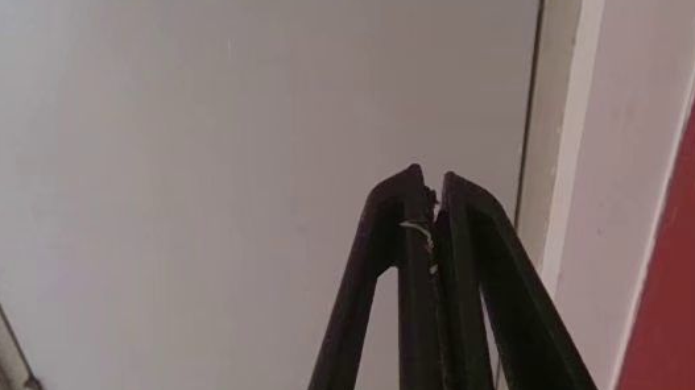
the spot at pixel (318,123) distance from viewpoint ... 69 cm
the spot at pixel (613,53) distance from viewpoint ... 64 cm
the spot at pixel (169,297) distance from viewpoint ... 80 cm
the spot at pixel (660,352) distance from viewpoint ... 77 cm
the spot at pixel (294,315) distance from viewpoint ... 83 cm
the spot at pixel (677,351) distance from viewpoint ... 73 cm
